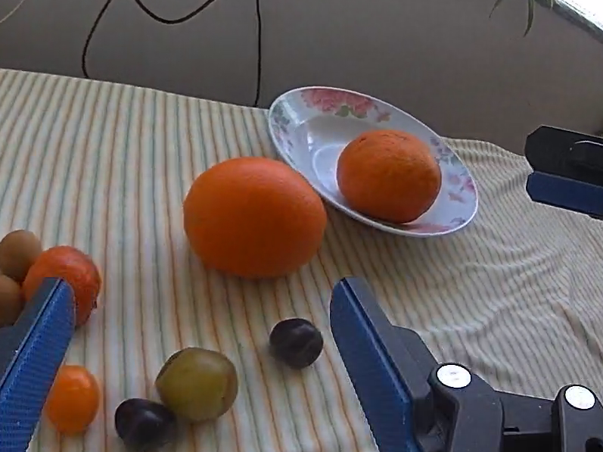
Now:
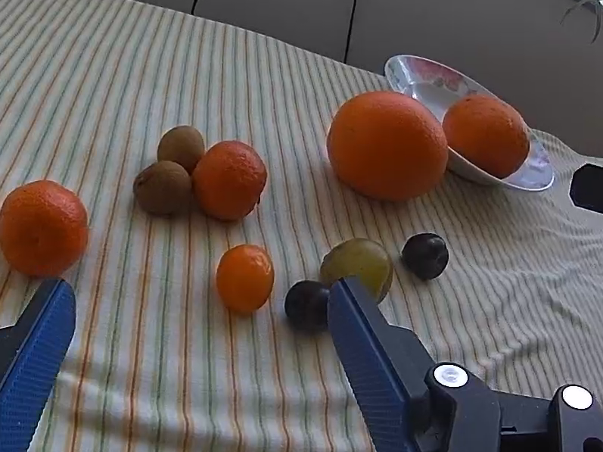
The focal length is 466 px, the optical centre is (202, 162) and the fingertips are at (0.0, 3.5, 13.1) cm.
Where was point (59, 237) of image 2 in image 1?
out of view
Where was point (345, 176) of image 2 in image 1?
[206, 258]
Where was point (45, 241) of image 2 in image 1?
out of view
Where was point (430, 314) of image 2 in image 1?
[300, 410]
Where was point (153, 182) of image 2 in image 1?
out of view
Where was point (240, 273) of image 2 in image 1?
[55, 400]
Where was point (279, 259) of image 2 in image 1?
[117, 369]
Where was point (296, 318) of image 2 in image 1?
[124, 437]
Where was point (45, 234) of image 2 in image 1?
out of view
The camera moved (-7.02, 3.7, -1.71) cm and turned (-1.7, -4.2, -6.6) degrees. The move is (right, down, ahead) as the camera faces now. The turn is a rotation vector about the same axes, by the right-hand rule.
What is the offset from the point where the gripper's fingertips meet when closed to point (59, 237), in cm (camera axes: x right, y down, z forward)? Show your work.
Match in image 1: out of view, so can't triangulate
Depth by eye ≈ 16.3 cm
Right of the camera ≈ -5.2 cm
Down from the camera ≈ 2.7 cm
From the fingertips = (right, down, depth) - fingertips = (-5.2, 2.7, 16.3) - (0.0, 3.5, 13.1) = (-5.2, -0.8, 3.2) cm
Between the fingers? no
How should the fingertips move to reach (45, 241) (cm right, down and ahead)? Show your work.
Match in image 1: out of view, so can't triangulate
Depth by eye ≈ 16.2 cm
Right of the camera ≈ -5.8 cm
Down from the camera ≈ 2.9 cm
From the fingertips = (right, down, depth) - fingertips = (-5.8, 2.9, 16.2) - (0.0, 3.5, 13.1) = (-5.8, -0.6, 3.1) cm
Between the fingers? no
